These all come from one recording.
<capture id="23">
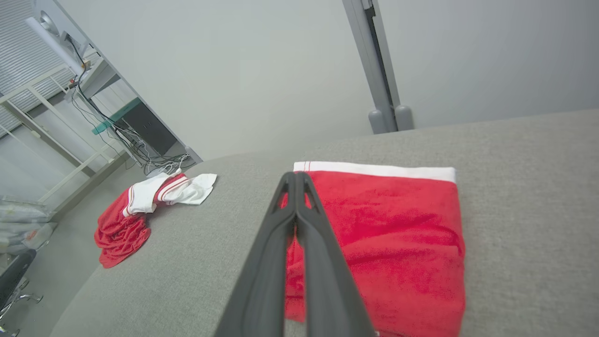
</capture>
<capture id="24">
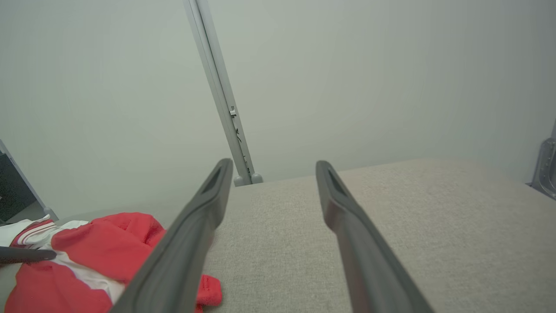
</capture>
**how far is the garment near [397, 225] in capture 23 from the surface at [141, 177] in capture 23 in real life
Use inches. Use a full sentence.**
distance from the surface at [141, 177] in capture 23 to the garment near [397, 225] in capture 23 is roughly 88.5 inches

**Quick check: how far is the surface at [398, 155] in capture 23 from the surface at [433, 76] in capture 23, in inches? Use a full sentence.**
The surface at [398, 155] in capture 23 and the surface at [433, 76] in capture 23 sit about 13.3 inches from each other.

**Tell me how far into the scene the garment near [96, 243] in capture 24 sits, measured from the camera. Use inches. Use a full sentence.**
The garment near [96, 243] in capture 24 has a depth from the camera of 10.0 inches.

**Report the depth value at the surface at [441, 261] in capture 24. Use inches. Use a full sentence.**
The surface at [441, 261] in capture 24 lies at roughly 8.9 inches from the camera.

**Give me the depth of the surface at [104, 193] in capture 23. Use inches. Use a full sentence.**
Along the camera's viewing axis, the surface at [104, 193] in capture 23 is 84.2 inches out.

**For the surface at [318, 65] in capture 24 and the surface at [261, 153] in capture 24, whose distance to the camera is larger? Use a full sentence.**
From the camera's viewpoint, the farther of the surface at [318, 65] in capture 24 and the surface at [261, 153] in capture 24 is the surface at [261, 153] in capture 24.

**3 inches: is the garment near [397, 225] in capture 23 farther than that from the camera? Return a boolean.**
true

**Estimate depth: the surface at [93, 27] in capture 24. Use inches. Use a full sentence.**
The surface at [93, 27] in capture 24 is at a depth of 25.0 inches.

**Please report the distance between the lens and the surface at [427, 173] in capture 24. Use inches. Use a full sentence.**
The camera is separated from the surface at [427, 173] in capture 24 by 15.2 inches.

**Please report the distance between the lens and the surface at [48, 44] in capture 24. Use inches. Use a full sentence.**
Measured from the camera, the surface at [48, 44] in capture 24 is 26.1 inches away.

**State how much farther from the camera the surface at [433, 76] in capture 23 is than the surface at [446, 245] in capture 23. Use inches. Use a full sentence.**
The difference in camera distance, the surface at [433, 76] in capture 23 minus the surface at [446, 245] in capture 23, is 14.1 inches.

